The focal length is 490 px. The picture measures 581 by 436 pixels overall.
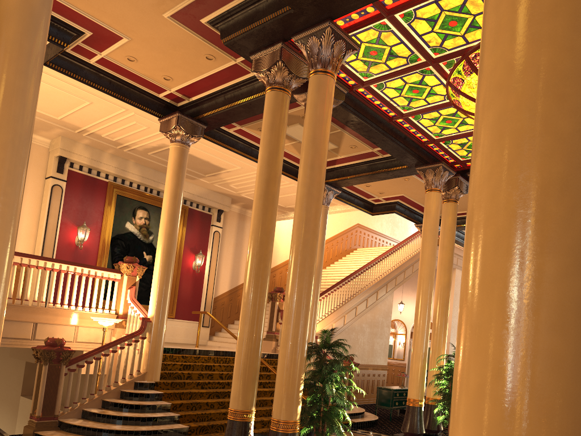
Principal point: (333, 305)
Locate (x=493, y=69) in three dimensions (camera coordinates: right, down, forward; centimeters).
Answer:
(36, -53, 110)

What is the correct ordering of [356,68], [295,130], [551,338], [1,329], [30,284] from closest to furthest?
[551,338]
[1,329]
[356,68]
[30,284]
[295,130]

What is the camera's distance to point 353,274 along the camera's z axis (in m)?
15.8

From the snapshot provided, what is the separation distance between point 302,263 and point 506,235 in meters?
5.21

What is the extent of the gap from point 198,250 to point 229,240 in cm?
149

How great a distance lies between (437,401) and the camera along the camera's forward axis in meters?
9.85

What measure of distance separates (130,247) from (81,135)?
314cm

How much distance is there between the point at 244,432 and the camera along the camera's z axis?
6.53 m

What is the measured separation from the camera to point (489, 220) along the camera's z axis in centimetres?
105

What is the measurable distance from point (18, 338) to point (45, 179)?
5536mm

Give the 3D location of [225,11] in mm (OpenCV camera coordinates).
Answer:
(-1449, -3948, 6621)

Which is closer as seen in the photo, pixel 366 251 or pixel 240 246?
pixel 240 246

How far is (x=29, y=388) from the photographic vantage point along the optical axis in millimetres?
12111

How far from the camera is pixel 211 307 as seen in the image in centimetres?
1579

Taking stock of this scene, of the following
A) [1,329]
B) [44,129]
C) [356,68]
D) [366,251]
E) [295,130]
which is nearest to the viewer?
[1,329]

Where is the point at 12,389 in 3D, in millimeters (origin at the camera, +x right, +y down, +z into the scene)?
(-7906, 2095, 12341)

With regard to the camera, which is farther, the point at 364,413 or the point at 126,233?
the point at 126,233

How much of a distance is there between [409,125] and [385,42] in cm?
262

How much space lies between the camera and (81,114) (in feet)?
34.8

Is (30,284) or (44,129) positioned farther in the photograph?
(44,129)

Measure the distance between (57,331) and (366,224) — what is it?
16.0m

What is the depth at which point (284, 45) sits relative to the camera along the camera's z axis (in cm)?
668

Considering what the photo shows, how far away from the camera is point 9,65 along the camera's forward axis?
361 cm
